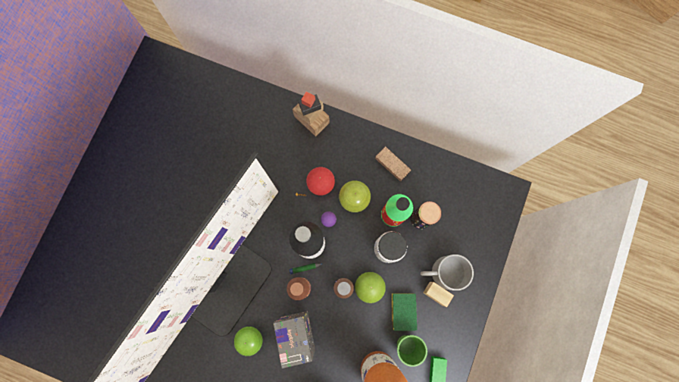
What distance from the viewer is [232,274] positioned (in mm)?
1197

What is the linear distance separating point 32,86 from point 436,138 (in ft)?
3.58

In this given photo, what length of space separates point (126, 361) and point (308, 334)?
397mm

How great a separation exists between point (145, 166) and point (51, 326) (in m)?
0.46

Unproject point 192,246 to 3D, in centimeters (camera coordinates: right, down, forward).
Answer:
(-24.3, 9.2, 77.3)

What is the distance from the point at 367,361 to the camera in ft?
3.62

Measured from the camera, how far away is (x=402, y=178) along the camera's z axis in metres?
1.24

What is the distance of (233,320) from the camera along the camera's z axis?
3.860 feet

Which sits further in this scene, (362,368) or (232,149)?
(232,149)

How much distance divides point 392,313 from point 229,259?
430 mm

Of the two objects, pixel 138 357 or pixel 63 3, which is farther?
pixel 63 3

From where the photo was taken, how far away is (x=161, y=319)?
0.86 m

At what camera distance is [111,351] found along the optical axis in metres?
0.73

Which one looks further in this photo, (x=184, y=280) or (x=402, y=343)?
(x=402, y=343)

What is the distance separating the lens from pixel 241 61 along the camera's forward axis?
59.71 inches

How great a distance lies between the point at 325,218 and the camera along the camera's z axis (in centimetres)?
119.7

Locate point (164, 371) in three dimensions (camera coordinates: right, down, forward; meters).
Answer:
(-0.433, 0.448, 1.163)
